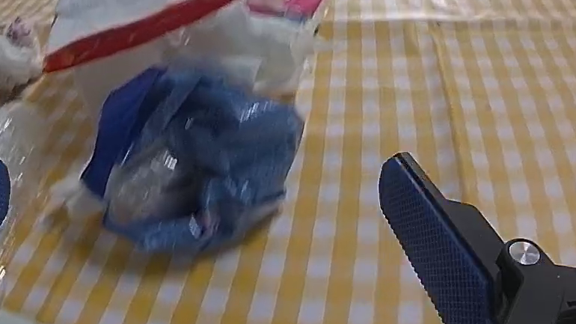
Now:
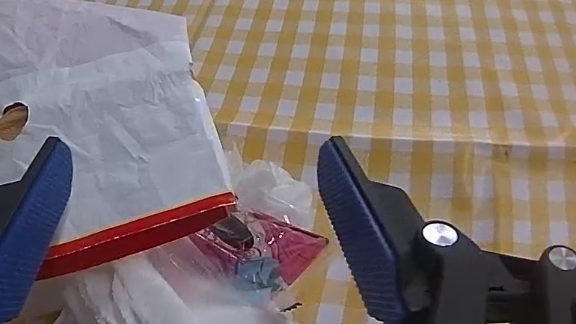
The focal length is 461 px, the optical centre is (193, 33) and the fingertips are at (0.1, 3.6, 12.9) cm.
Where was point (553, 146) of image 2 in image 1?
[472, 22]
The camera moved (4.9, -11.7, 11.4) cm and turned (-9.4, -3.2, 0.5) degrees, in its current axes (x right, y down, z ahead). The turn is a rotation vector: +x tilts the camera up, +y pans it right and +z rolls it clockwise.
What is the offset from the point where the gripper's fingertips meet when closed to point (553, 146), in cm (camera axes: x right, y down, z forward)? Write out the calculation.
Match in image 1: (472, 22)
Lens distortion: too large to triangulate
Depth ≈ 17.8 cm
Right of the camera ≈ 18.6 cm
Down from the camera ≈ 5.8 cm
Offset = (right, down, depth) - fingertips = (18.6, 5.8, 17.8) - (0.1, 3.6, 12.9) = (18.5, 2.2, 4.9) cm
Between the fingers? no
